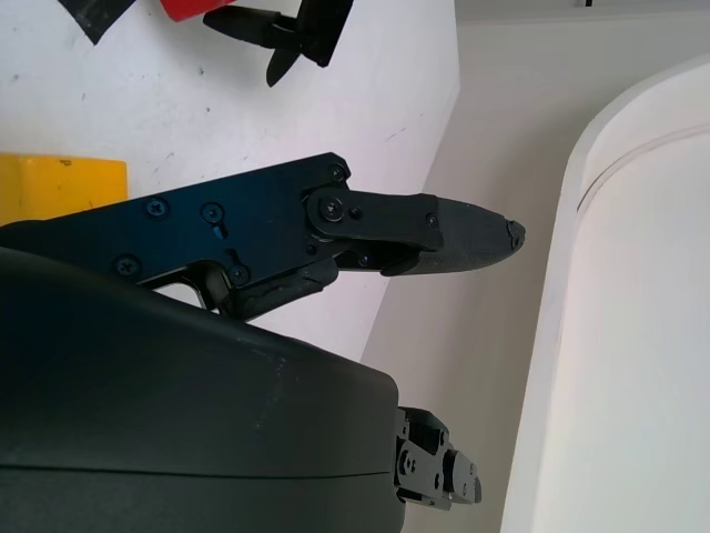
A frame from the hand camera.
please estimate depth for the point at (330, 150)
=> 49.3 centimetres
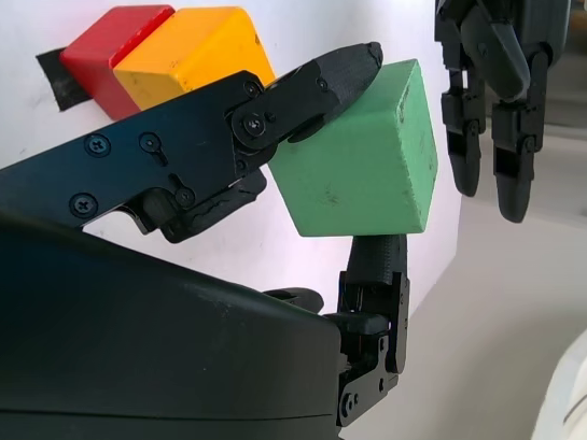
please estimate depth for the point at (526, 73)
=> 17.7 centimetres
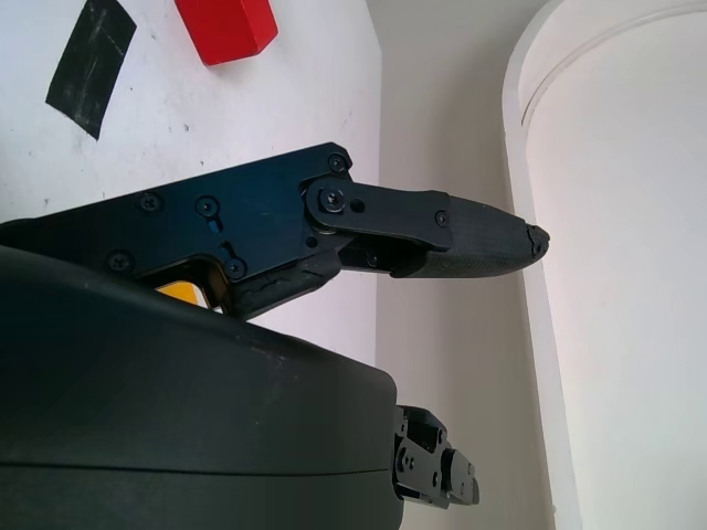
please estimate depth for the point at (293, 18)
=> 48.5 centimetres
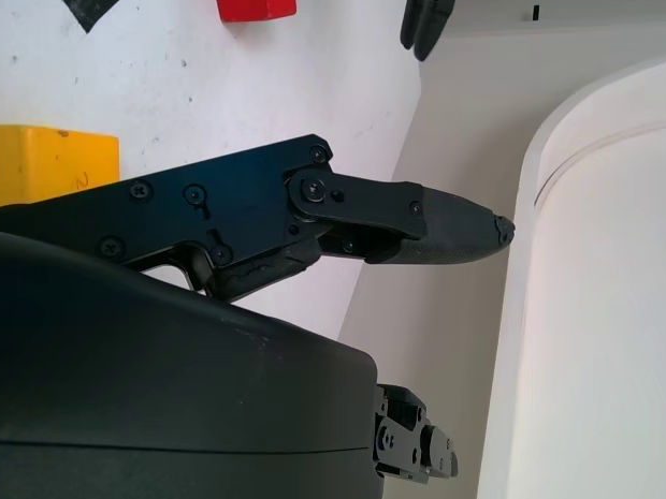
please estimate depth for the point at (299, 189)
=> 9.0 centimetres
